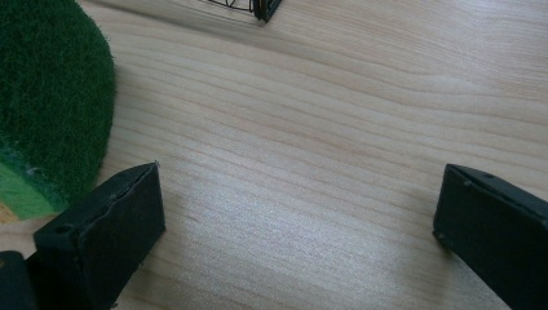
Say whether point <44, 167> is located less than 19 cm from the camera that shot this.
yes
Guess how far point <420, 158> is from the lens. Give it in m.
approximately 0.107 m
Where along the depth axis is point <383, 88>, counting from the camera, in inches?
approximately 4.8 in
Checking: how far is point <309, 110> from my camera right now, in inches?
approximately 4.6 in
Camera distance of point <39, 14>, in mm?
approximately 77 mm
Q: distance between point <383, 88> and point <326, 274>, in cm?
approximately 8.1 cm
